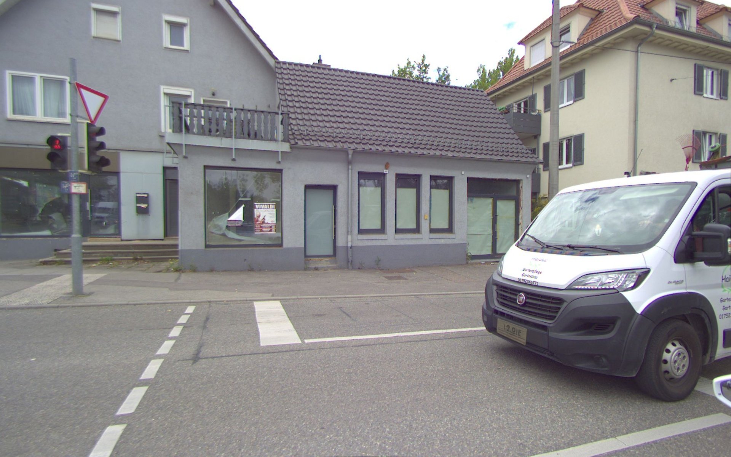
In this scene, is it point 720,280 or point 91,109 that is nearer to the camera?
point 720,280

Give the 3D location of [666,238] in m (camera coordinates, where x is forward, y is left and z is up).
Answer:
(3.43, -2.74, -0.06)

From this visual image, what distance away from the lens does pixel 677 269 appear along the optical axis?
345 cm

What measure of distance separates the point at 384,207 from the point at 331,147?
2.48 m

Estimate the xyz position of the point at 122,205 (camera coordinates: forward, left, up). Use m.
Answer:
(12.99, 8.52, 0.88)

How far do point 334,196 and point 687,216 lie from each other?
885 centimetres

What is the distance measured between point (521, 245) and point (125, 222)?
527 inches

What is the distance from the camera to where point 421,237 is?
12.5 m

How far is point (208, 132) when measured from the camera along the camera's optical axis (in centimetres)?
989

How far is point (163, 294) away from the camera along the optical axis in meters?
6.95

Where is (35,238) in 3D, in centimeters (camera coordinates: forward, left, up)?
(1223, 1085, -23)

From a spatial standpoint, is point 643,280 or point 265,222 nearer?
point 643,280

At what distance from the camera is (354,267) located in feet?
36.5

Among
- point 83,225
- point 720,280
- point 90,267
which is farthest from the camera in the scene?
point 83,225

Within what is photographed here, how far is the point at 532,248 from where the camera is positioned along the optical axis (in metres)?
4.29

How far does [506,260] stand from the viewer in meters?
4.37

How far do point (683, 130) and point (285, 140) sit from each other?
57.6 feet

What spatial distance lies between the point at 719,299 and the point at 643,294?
3.48ft

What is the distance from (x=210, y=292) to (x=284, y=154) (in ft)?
16.0

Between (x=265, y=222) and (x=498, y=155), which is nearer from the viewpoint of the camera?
(x=265, y=222)

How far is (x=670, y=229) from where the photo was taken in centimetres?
348

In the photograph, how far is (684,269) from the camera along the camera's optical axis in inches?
136

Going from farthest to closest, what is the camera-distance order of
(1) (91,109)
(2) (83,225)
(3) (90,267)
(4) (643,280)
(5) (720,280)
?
(2) (83,225), (3) (90,267), (1) (91,109), (5) (720,280), (4) (643,280)
